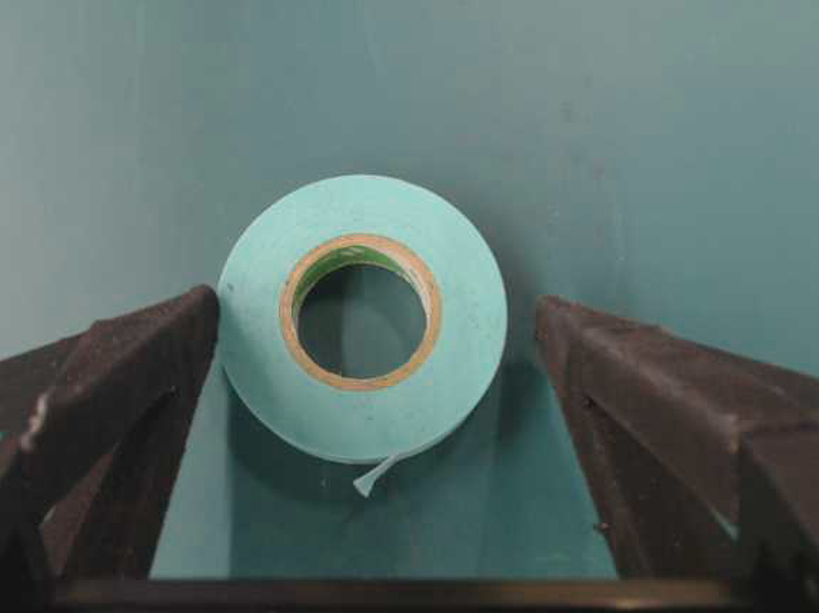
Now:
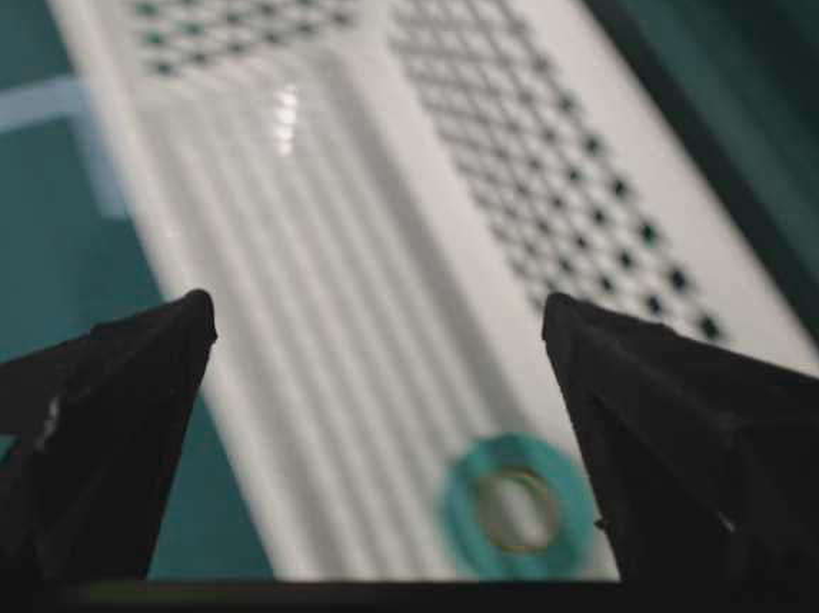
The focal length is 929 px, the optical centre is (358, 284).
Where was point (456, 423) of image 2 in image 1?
out of view
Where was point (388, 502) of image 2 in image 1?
out of view
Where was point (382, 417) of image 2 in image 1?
out of view
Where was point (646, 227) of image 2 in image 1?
out of view
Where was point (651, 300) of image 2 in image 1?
out of view
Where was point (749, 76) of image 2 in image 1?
out of view
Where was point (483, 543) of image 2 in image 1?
out of view
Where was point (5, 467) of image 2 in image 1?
on the gripper
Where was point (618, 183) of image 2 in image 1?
out of view
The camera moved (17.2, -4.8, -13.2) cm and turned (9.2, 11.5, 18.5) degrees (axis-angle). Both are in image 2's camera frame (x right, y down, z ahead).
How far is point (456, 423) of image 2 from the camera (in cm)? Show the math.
In image 1: out of view, so can't triangulate
Depth by eye ≈ 33.8 cm
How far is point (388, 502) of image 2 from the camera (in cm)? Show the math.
In image 1: out of view, so can't triangulate
Depth by eye ≈ 32.5 cm
